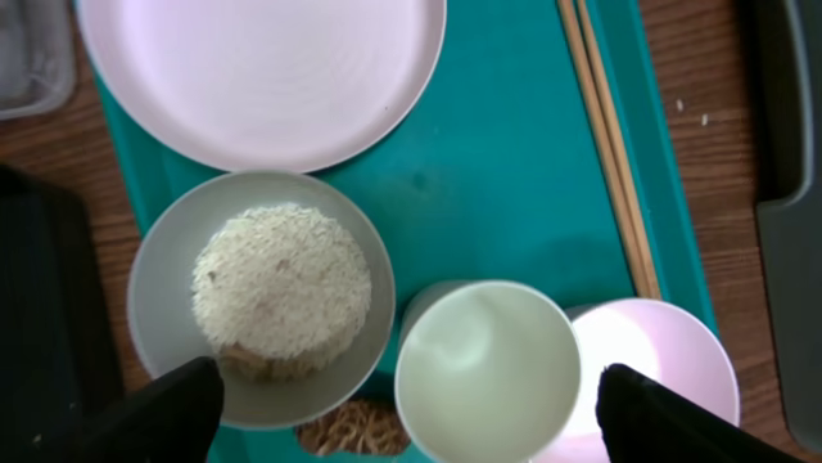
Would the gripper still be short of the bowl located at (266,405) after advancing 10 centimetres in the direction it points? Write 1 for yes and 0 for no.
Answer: 0
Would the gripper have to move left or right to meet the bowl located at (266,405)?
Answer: My answer: left.
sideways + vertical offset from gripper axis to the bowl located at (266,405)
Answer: Move the gripper 7.2 centimetres left and 9.6 centimetres down.
